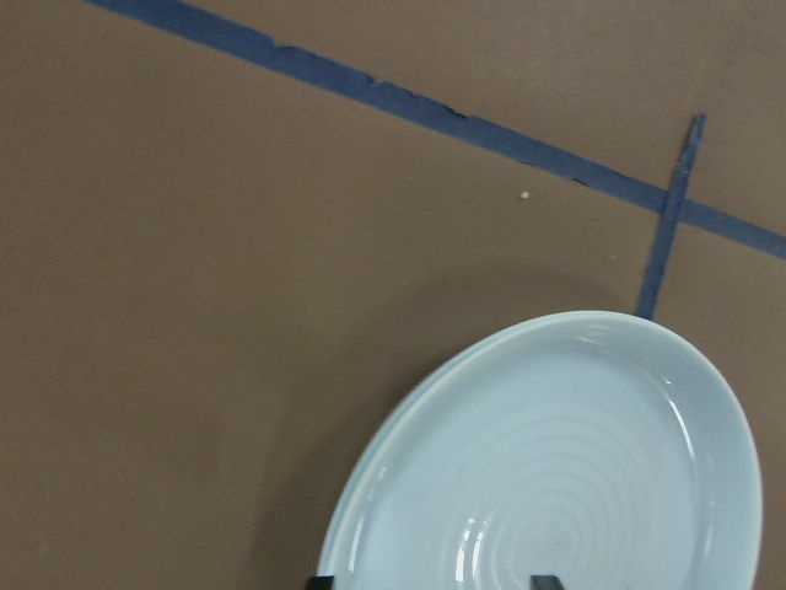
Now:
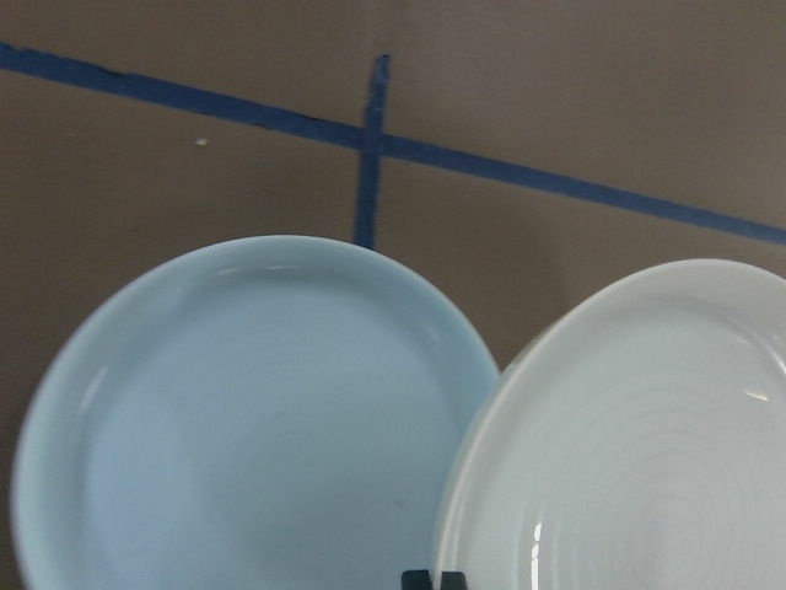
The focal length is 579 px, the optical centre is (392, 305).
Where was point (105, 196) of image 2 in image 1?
[431, 242]
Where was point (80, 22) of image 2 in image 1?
[436, 58]
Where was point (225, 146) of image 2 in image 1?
[543, 200]
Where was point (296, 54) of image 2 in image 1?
[622, 108]
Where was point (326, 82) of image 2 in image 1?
[643, 140]
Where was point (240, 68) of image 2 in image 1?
[569, 118]
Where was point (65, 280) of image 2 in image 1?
[385, 325]
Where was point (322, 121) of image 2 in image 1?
[633, 180]
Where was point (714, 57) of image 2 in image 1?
out of view
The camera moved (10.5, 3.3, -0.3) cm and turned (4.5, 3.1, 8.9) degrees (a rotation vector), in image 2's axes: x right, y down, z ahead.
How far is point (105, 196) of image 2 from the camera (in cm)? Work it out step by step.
Same point in image 1: (431, 242)
Lens distortion: small
With the camera's turn undone = (431, 242) rotated by (-4.5, -3.1, -8.9) degrees = (393, 285)
Parallax in x = 393 - 105 = 288 px
Pixels from centre = 393 - 392 = 1 px
Depth = (focal length * move right - pixels from centre * move ahead) / parallax = (579 * 10.5 - 1 * (-0.3)) / 288 = (6079.5 - (-0.3)) / 288 = 6079.8 / 288 = 21.1 cm
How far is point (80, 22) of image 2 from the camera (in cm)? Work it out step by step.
Same point in image 1: (436, 58)
Lens distortion: small
With the camera's turn undone = (436, 58) rotated by (-4.5, -3.1, -8.9) degrees = (370, 109)
Parallax in x = 370 - 80 = 290 px
Pixels from centre = 370 - 392 = -22 px
Depth = (focal length * move right - pixels from centre * move ahead) / parallax = (579 * 10.5 - (-22) * (-0.3)) / 290 = (6079.5 - 6.6) / 290 = 6072.9 / 290 = 20.9 cm
